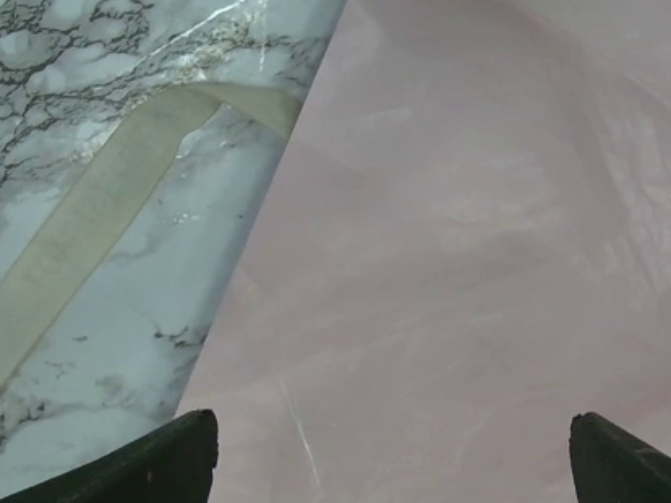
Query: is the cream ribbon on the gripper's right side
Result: No.
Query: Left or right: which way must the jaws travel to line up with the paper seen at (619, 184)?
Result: Right.
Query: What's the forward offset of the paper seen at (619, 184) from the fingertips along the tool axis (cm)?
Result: 16.2 cm.
